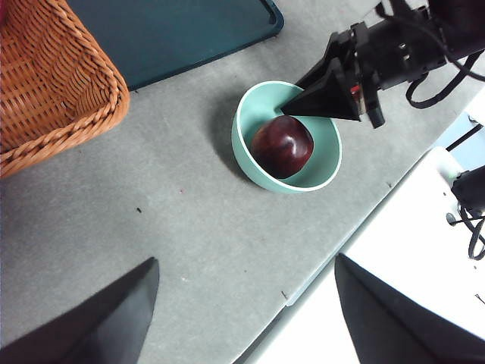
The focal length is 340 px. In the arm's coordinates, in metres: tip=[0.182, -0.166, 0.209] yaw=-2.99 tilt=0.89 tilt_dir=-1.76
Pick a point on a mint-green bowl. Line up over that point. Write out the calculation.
Mint-green bowl: pixel (260, 104)
Where the gripper would land: (162, 317)
Offset right in the picture ~ 0.076 m
Offset up in the picture ~ 0.214 m
Picture right, in the arm's axes = (cos(yaw), sin(yaw)) = (cos(-2.99), sin(-2.99)) = (-0.989, -0.151)
Picture up, in the arm's axes = (-sin(yaw), cos(yaw)) = (0.151, -0.989)
Move = offset right * picture right + offset up * picture up = 0.076 * (-0.989, -0.151) + 0.214 * (0.151, -0.989) = (-0.043, -0.223) m
Goal = tip + move = (0.182, -0.166) + (-0.043, -0.223) = (0.139, -0.389) m
Length of the move = sqrt((-0.043)**2 + (-0.223)**2) = 0.227 m
Lined up already (within 0.02 m)? 0.227 >= 0.02, so no
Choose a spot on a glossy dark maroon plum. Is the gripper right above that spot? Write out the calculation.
Glossy dark maroon plum: pixel (282, 144)
Where the gripper would land: (162, 317)
Offset right in the picture ~ 0.090 m
Offset up in the picture ~ 0.155 m
Picture right, in the arm's axes = (cos(yaw), sin(yaw)) = (cos(-2.99), sin(-2.99)) = (-0.989, -0.151)
Picture up, in the arm's axes = (-sin(yaw), cos(yaw)) = (0.151, -0.989)
Move = offset right * picture right + offset up * picture up = 0.090 * (-0.989, -0.151) + 0.155 * (0.151, -0.989) = (-0.066, -0.167) m
Goal = tip + move = (0.182, -0.166) + (-0.066, -0.167) = (0.116, -0.333) m
Length of the move = sqrt((-0.066)**2 + (-0.167)**2) = 0.180 m
Lined up (within 0.02 m)? 0.180 >= 0.02, so no
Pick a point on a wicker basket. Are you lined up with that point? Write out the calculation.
Wicker basket: pixel (64, 95)
Where the gripper would land: (162, 317)
Offset right in the picture ~ -0.105 m
Offset up in the picture ~ 0.171 m
Picture right, in the arm's axes = (cos(yaw), sin(yaw)) = (cos(-2.99), sin(-2.99)) = (-0.989, -0.151)
Picture up, in the arm's axes = (-sin(yaw), cos(yaw)) = (0.151, -0.989)
Move = offset right * picture right + offset up * picture up = -0.105 * (-0.989, -0.151) + 0.171 * (0.151, -0.989) = (0.130, -0.153) m
Goal = tip + move = (0.182, -0.166) + (0.130, -0.153) = (0.312, -0.319) m
Length of the move = sqrt(0.130**2 + (-0.153)**2) = 0.201 m
Lined up (within 0.02 m)? 0.201 >= 0.02, so no
